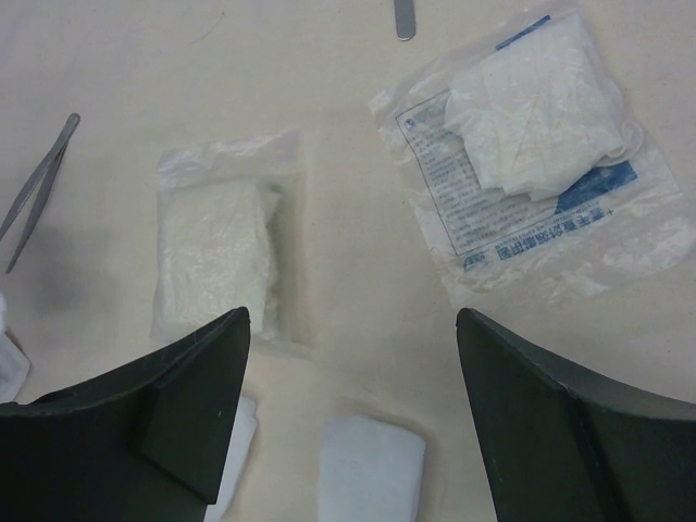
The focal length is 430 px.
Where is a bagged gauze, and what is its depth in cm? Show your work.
Pixel: (535, 111)
Opposite edges: (499, 46), (573, 183)
Apparent size = sqrt((573 - 499)**2 + (183 - 46)**2) = 156 px
Actual size ~ 7.1 cm
Depth = focal length * actual size / apparent size = 430 * 7.1 / 156 = 19.6 cm
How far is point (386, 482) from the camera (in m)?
0.196
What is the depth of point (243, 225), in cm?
22.6
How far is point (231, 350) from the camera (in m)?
0.127
